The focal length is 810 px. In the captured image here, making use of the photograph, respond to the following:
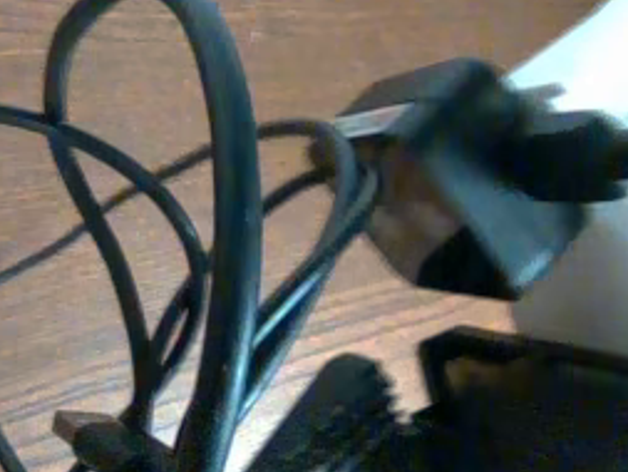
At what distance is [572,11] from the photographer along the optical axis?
0.674m

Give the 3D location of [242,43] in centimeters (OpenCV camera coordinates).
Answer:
(-3.8, -9.6, 41.1)

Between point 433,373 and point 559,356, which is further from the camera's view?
point 433,373

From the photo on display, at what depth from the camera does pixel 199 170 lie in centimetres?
37.6

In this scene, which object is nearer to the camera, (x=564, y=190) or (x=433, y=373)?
(x=564, y=190)

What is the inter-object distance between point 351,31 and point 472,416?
0.326 meters

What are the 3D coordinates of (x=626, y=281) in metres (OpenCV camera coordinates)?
(0.057, 0.009, 0.160)

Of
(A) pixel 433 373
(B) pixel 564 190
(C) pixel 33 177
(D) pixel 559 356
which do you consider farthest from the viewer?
(C) pixel 33 177

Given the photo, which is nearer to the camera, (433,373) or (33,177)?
(433,373)

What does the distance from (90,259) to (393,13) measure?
0.268 metres

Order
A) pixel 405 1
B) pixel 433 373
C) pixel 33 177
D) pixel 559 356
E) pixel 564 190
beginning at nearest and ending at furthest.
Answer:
pixel 564 190, pixel 559 356, pixel 433 373, pixel 33 177, pixel 405 1

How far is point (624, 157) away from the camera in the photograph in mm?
148

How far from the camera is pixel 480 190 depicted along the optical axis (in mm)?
153

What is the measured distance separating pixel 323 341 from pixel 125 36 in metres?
0.178

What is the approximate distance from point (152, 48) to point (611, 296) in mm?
262

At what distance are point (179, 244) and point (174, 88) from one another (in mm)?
74

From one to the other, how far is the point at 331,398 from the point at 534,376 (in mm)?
50

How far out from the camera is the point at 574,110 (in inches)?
6.12

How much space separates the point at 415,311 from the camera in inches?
18.58

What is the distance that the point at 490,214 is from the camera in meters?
0.154

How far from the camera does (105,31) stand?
35.2 centimetres

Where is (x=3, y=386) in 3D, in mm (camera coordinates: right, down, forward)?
(-117, 57, 289)

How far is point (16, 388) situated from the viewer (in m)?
0.292
